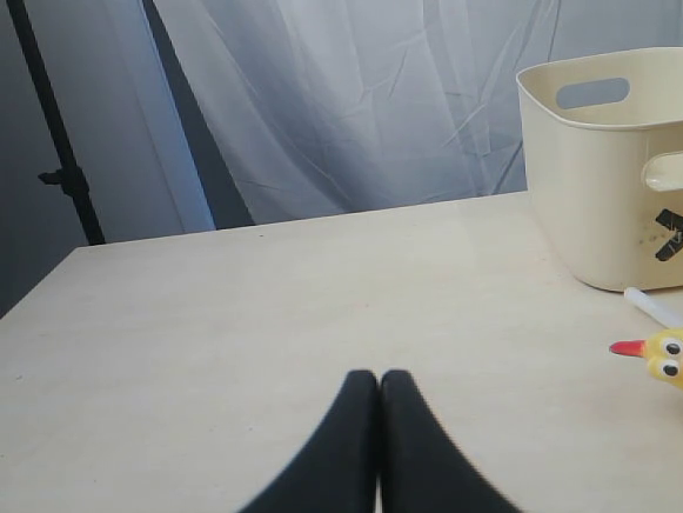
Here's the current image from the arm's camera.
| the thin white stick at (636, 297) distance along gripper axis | 31.5 centimeters. |
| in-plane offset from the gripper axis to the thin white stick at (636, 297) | Right by 20.3 centimeters; down by 11.8 centimeters. |
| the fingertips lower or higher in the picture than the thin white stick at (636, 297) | Lower. |
